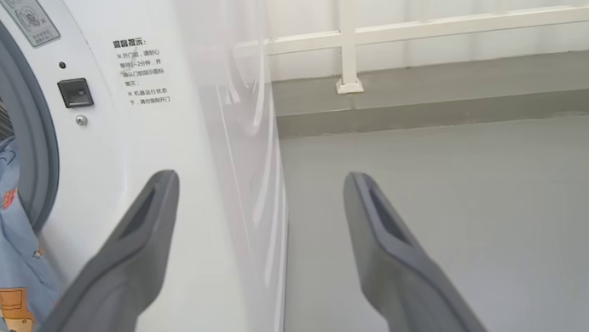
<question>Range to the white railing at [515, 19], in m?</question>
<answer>~0.970 m.</answer>
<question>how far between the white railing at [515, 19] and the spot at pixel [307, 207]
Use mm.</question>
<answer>~652 mm.</answer>
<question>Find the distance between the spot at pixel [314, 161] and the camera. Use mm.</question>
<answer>~962 mm.</answer>
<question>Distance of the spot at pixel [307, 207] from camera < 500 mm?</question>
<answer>No.</answer>
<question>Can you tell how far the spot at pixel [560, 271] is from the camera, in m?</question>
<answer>~0.677 m.</answer>
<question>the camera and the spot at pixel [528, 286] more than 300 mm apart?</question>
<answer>Yes.</answer>
